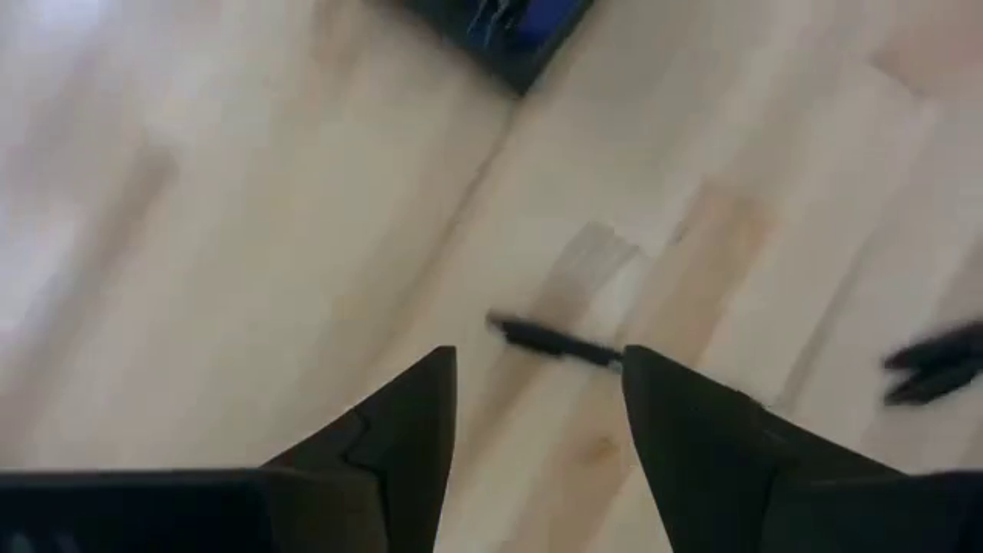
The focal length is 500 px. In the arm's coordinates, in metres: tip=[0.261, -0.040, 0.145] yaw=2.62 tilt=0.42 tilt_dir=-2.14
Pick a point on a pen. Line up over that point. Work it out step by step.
Pen: at (556, 341)
Spot straight below the gripper: (510, 338)
Offset right in the picture ~ 0.025 m
Offset up in the picture ~ -0.002 m
Picture right, in the arm's axes = (cos(yaw), sin(yaw)) = (cos(2.62), sin(2.62)) = (-0.867, 0.498)
Picture up, in the arm's axes = (-sin(yaw), cos(yaw)) = (-0.498, -0.867)
Move = offset right * picture right + offset up * picture up = 0.025 * (-0.867, 0.498) + (-0.002) * (-0.498, -0.867) = (-0.021, 0.014) m
New position = tip + move = (0.261, -0.040) + (-0.021, 0.014) = (0.240, -0.026) m
Length of the move = sqrt((-0.021)**2 + 0.014**2) = 0.025 m
Already lined up (within 0.02 m)? 0.025 >= 0.02, so no
